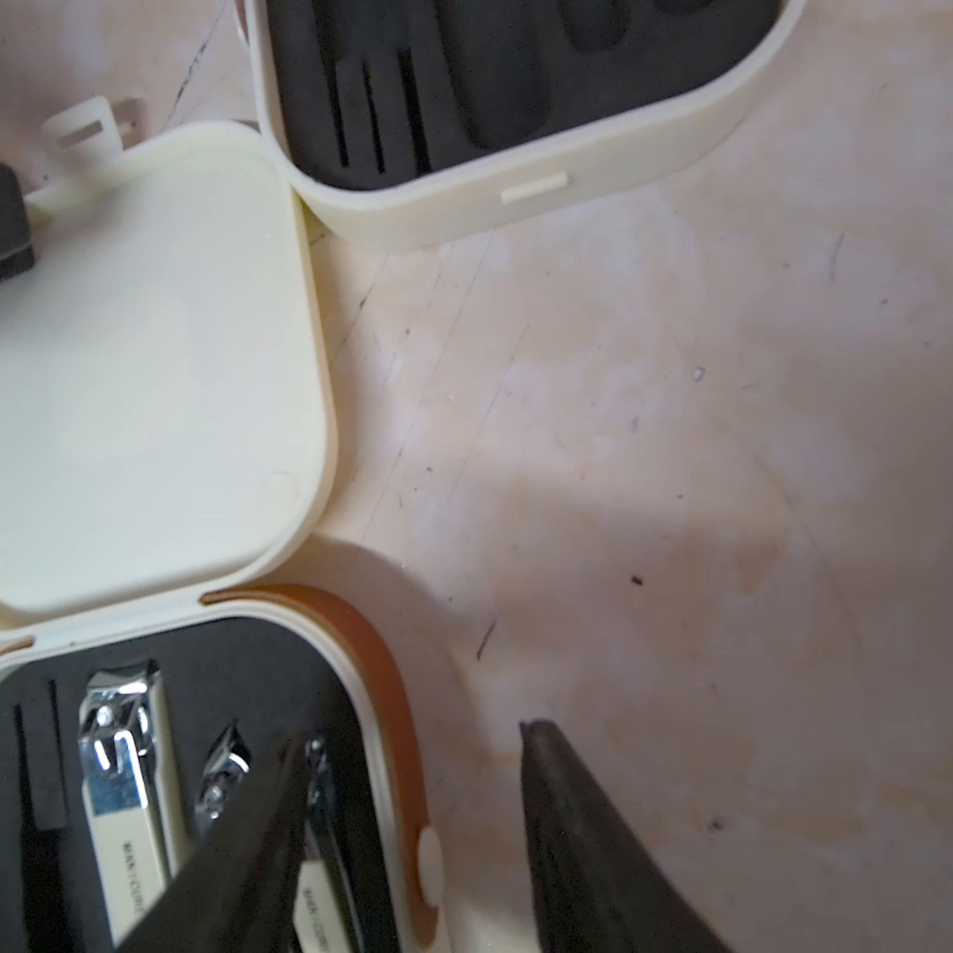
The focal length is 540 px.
[request] In your own frame, how far and which ways do you need to move to touch the cream rounded-square hinged case @ <134, 371>?
[reply] 2.7 in left; 1.9 in up; 2.7 in forward
[request] how far till the fingertips are even with the small silver nail clippers @ <118, 744>
[reply] ~0.6 in
[request] Tell the distance of the fingers tips to the tan strap @ <388, 684>.
[reply] ~0.7 in
[request] Relative to my gripper, is the small silver nail clippers @ <118, 744> on the left or the right?
[reply] Left
